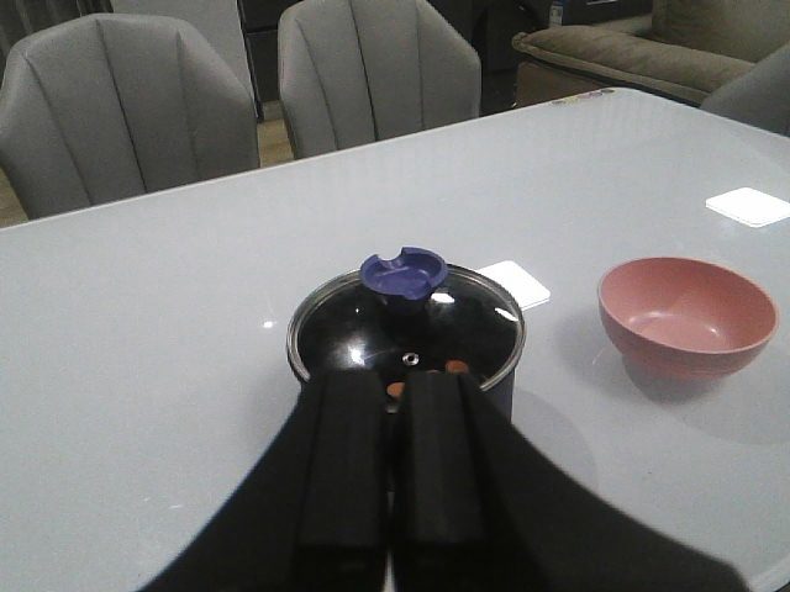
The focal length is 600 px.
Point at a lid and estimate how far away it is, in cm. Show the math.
Location: (470, 321)
Opposite edges: (292, 319), (524, 330)
Apparent size = sqrt((524 - 292)^2 + (330 - 319)^2) = 232 px
Real size ≈ 17.0 cm
Distance = focal length * real size / apparent size = 600 * 17.0 / 232 = 44.0 cm
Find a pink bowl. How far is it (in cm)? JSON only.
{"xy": [684, 317], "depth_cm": 52.9}
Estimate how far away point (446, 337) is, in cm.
41.4
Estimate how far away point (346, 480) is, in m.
0.08
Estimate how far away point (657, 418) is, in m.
0.46
